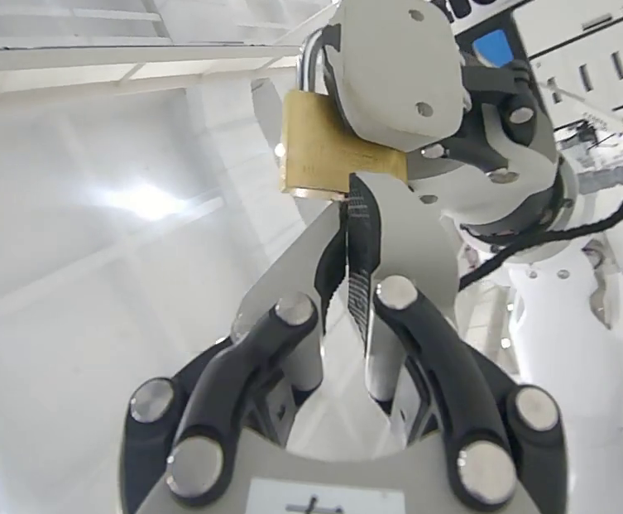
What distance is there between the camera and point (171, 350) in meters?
4.070

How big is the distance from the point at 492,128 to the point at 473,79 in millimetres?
21

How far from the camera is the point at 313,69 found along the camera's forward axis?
0.117 meters

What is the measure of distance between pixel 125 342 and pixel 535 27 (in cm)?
387.3

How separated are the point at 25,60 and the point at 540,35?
10.511 ft

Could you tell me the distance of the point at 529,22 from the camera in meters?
1.592

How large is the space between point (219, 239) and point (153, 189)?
0.898 m

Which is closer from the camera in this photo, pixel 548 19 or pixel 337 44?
pixel 337 44

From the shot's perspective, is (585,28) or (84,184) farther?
(84,184)

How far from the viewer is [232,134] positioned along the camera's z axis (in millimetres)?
4196

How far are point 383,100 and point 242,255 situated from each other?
455.9 centimetres

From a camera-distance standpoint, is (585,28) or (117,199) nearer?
(585,28)

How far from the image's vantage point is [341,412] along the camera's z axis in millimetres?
4142

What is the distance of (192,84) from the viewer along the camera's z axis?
12.685ft

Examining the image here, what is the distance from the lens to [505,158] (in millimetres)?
144

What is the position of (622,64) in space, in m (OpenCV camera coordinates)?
(1.410, -0.855, 1.571)

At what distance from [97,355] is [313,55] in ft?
13.025

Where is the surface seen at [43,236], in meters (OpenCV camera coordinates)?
(-2.241, -0.167, 3.294)

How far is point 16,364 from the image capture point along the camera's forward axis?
3013 millimetres

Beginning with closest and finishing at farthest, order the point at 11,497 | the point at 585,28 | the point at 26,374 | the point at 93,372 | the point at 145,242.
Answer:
the point at 585,28 < the point at 11,497 < the point at 26,374 < the point at 93,372 < the point at 145,242

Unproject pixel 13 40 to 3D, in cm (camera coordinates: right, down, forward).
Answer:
(-249.9, -178.3, 299.8)

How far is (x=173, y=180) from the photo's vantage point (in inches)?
160.69

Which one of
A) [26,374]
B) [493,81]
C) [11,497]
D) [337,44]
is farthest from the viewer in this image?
[26,374]
